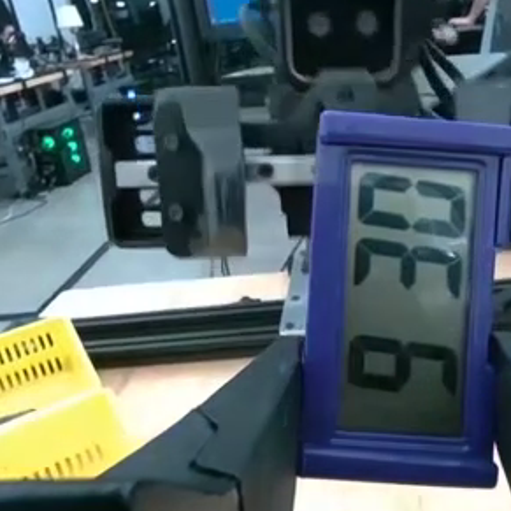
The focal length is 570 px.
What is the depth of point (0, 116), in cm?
425.7
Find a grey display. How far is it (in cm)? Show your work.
Pixel: (413, 204)
Opposite edges: (399, 432), (414, 167)
Size in pixels = sqrt((414 - 399)^2 + (432 - 167)^2) = 265 px
Real size: about 4.2 cm
Distance from the camera = focal length * real size / size in pixels = 570 * 4.2 / 265 = 9.0 cm
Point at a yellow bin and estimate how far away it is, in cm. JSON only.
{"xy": [11, 373], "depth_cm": 50.7}
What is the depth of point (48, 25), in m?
4.886
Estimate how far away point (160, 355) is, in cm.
53.8
